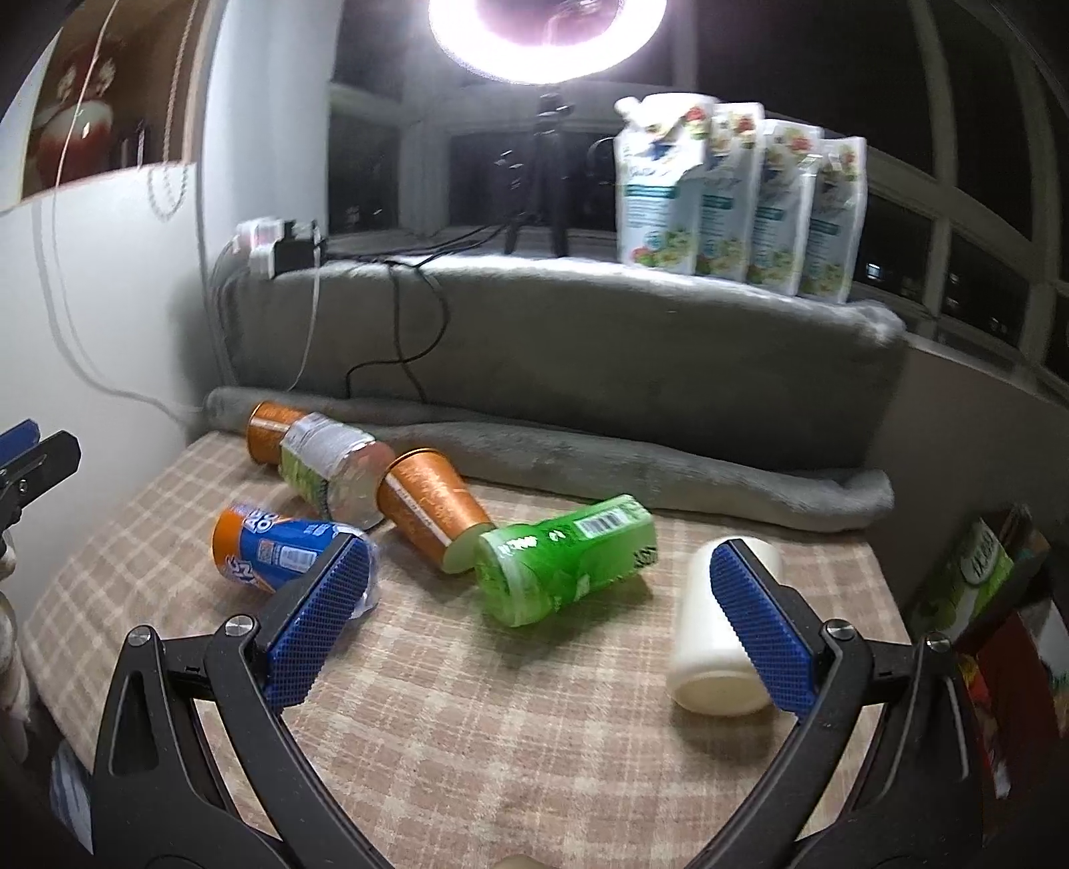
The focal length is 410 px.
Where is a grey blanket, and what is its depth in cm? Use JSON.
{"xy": [495, 450], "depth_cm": 38.4}
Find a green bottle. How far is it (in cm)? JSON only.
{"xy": [540, 568], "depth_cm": 23.2}
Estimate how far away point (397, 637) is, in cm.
23.9
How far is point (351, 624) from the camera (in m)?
0.242
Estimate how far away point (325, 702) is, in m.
0.184
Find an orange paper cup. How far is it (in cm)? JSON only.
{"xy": [268, 424], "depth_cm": 36.1}
